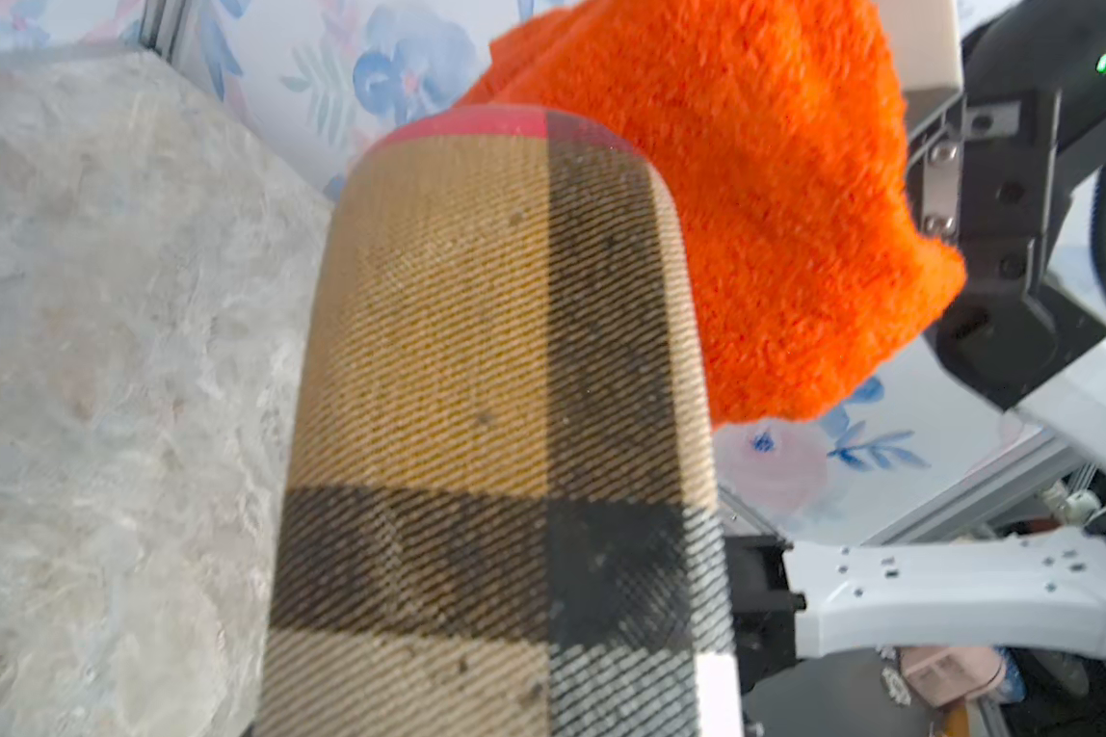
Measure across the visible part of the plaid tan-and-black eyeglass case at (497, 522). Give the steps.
Real size ≈ 5.3 cm
Opposite edges: (282, 524), (717, 521)
Size in pixels = √((717 - 282)² + (524 - 521)²) = 435 px
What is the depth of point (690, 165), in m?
0.148
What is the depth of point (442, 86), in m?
0.708
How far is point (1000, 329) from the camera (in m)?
0.325
